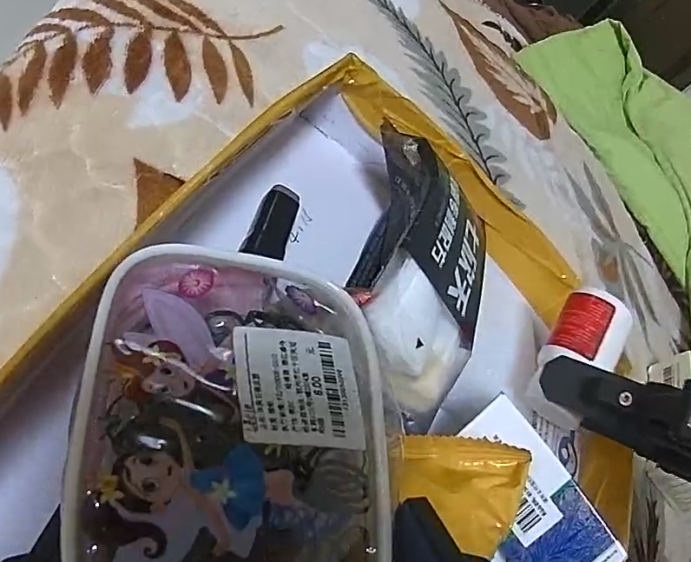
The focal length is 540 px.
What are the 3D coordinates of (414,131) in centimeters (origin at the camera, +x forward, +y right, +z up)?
(24.3, 3.4, 7.0)

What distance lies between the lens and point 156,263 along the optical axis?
117mm

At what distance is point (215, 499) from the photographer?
91 millimetres

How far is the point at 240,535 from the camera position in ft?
0.291

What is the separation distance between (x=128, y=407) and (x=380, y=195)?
0.184m

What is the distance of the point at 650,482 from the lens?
0.322 m

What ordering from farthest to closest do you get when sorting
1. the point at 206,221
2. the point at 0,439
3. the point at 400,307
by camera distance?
the point at 206,221 → the point at 400,307 → the point at 0,439

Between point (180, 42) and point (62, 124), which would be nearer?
point (62, 124)

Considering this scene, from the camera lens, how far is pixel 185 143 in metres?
0.206

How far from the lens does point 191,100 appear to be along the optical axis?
221mm

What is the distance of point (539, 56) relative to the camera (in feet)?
1.777

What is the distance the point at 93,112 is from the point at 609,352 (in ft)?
0.773

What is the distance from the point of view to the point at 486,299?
0.830 ft

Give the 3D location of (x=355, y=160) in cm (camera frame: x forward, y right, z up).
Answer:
(25.9, 0.6, 5.9)

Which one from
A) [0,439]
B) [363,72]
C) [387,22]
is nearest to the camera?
[0,439]

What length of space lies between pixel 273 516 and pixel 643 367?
0.385 metres

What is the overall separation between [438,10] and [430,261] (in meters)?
0.364

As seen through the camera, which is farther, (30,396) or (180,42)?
(180,42)

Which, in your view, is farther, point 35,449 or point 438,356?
point 438,356

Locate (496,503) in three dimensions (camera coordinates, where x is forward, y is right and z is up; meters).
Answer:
(0.141, 0.046, -0.062)

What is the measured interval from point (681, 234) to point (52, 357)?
0.577 meters

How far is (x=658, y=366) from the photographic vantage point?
38.2 centimetres

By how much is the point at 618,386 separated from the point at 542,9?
646 millimetres
